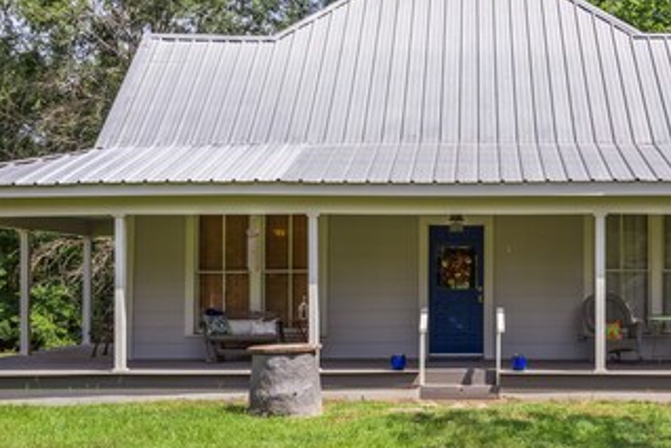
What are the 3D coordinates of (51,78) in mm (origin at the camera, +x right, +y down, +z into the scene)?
(-6785, -3503, 24805)

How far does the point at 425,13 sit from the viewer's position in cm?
1619

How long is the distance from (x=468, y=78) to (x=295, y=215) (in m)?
3.48

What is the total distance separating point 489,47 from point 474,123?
180cm

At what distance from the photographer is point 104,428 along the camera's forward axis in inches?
415

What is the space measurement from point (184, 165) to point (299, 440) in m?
5.05

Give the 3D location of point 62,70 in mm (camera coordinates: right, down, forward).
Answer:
(-6533, -3706, 24776)

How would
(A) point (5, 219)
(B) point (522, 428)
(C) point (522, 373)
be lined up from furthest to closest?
(A) point (5, 219)
(C) point (522, 373)
(B) point (522, 428)

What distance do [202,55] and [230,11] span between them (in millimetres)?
10501

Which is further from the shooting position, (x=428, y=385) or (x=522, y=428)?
(x=428, y=385)

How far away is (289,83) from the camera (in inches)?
610

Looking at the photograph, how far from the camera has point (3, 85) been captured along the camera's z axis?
24.9 m

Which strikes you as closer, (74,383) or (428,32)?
(74,383)

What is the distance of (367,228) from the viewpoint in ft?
45.4

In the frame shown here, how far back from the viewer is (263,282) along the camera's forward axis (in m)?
14.0

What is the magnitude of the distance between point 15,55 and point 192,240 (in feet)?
44.9

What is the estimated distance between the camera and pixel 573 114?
14208mm

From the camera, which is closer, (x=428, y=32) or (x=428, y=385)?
(x=428, y=385)

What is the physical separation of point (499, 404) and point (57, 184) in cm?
591

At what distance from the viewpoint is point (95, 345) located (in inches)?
621

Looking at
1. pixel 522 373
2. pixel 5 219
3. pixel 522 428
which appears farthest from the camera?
pixel 5 219

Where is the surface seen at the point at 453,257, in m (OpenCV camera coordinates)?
(1.66, 0.47, 13.73)

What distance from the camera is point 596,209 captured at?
1161 cm
